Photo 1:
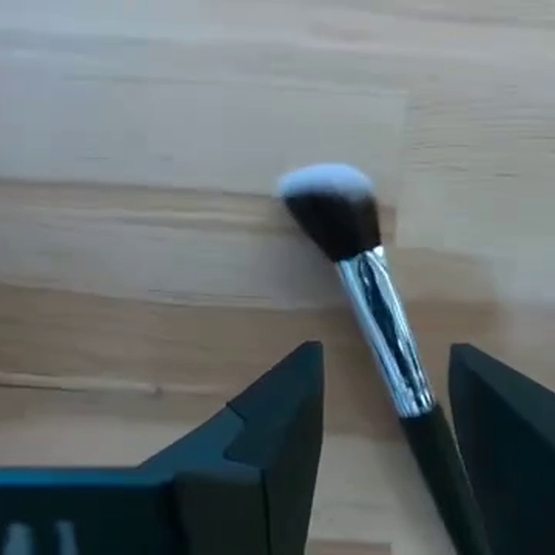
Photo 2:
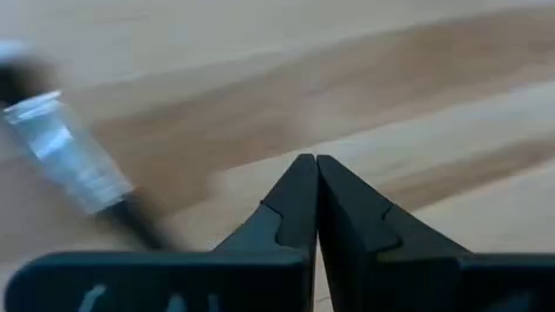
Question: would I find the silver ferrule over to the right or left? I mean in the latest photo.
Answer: left

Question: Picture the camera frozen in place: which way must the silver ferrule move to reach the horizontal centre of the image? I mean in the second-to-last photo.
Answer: left

